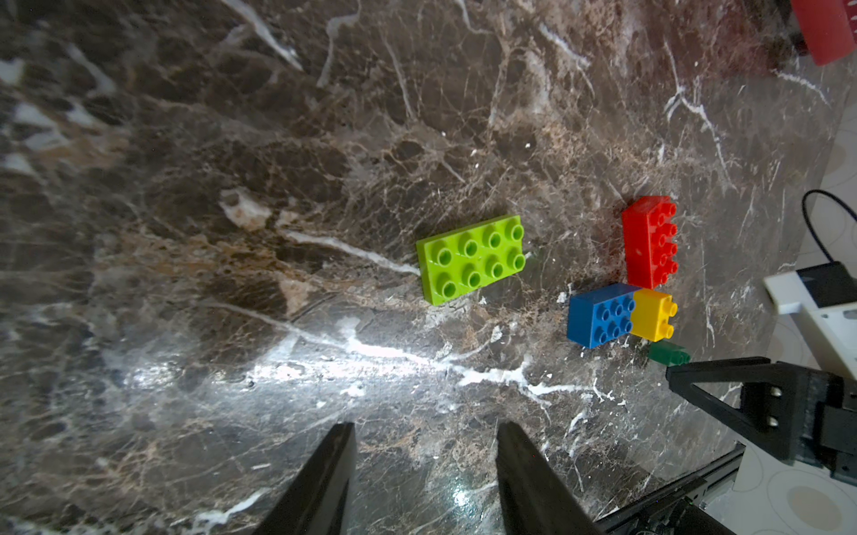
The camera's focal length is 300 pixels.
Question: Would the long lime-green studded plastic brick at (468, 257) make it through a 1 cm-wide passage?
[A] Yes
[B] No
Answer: B

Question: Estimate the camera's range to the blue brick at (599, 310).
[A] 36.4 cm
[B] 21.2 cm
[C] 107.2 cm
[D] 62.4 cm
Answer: B

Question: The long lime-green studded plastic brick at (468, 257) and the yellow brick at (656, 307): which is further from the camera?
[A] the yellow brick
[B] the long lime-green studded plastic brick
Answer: A

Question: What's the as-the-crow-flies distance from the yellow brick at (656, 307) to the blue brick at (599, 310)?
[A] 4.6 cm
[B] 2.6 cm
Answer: A

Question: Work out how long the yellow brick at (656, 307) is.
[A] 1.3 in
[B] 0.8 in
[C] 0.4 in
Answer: A

